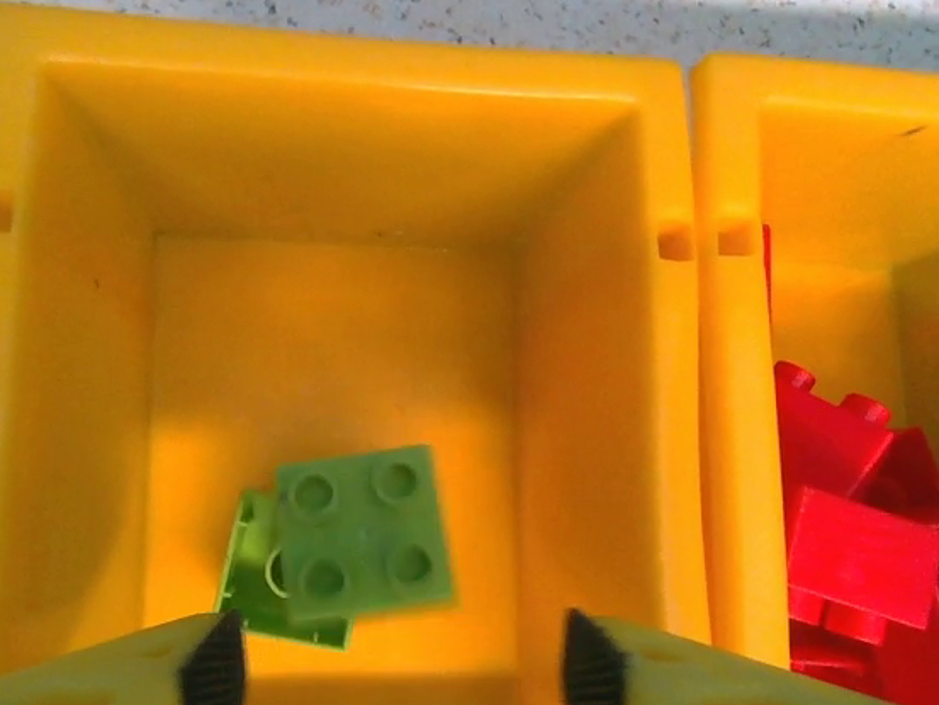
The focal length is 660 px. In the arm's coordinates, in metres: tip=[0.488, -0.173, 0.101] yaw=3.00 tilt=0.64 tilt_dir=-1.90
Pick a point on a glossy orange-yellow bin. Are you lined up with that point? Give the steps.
Glossy orange-yellow bin: pixel (39, 340)
Where the gripper would land, going straight down: (377, 606)
Offset right in the image ~ -0.058 m
Offset up in the image ~ 0.045 m
Image right, in the arm's axes = (cos(yaw), sin(yaw)) = (cos(3.00), sin(3.00)) = (-0.990, 0.141)
Image up, in the arm's axes = (-sin(yaw), cos(yaw)) = (-0.141, -0.990)
Move = offset right * image right + offset up * image up = -0.058 * (-0.990, 0.141) + 0.045 * (-0.141, -0.990) = (0.051, -0.053) m
New position = tip + move = (0.488, -0.173) + (0.051, -0.053) = (0.539, -0.226) m
Length of the move = sqrt(0.051**2 + (-0.053)**2) = 0.074 m
Lined up (within 0.02 m)? 0.074 >= 0.02, so no
